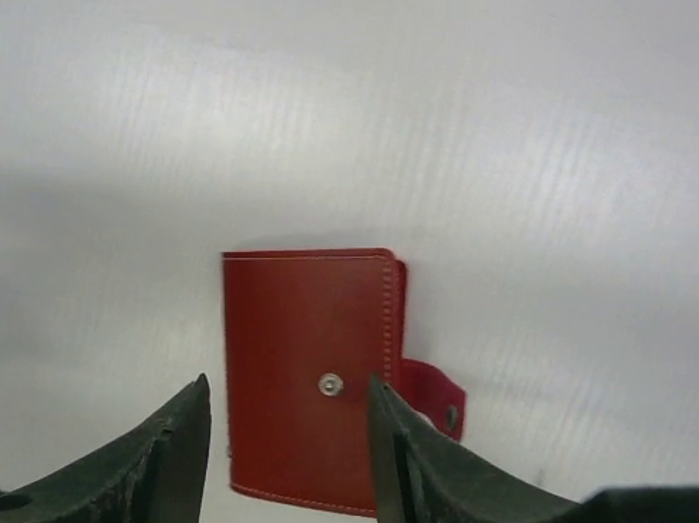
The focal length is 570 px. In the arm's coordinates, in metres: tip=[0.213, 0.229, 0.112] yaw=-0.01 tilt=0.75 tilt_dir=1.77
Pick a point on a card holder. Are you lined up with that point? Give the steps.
Card holder: pixel (312, 316)
Going straight down, the gripper lands at: (331, 345)
Error right in the picture ≈ -0.008 m
Error up in the picture ≈ 0.011 m
Picture right, in the arm's axes = (cos(yaw), sin(yaw)) = (cos(-0.01), sin(-0.01)) = (1.000, -0.010)
Picture up, in the arm's axes = (-sin(yaw), cos(yaw)) = (0.010, 1.000)
Move = error right × picture right + error up × picture up = -0.008 × (1.000, -0.010) + 0.011 × (0.010, 1.000) = (-0.008, 0.011) m
Target = tip + move = (0.213, 0.229) + (-0.008, 0.011) = (0.205, 0.240) m
Length of the move = √((-0.008)² + 0.011²) = 0.014 m
Lined up (within 0.02 m)? 0.014 < 0.02, so yes
